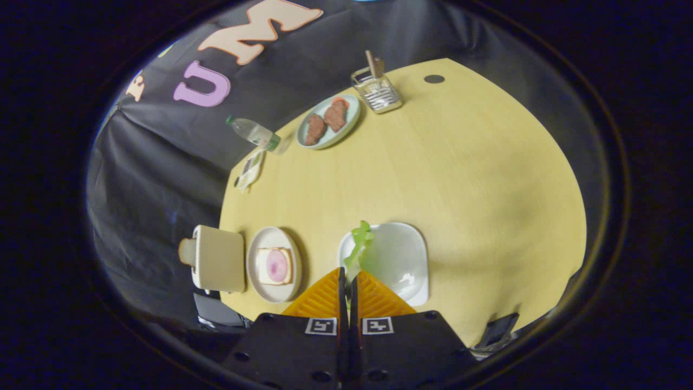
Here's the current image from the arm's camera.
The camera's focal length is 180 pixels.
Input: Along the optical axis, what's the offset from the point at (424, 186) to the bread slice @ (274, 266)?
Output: 8.1 cm.
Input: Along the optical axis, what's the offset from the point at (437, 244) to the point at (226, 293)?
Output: 27.4 cm.
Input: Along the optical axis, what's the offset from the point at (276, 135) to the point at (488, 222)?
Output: -29.7 cm.
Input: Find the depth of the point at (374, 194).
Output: 31.3 cm.
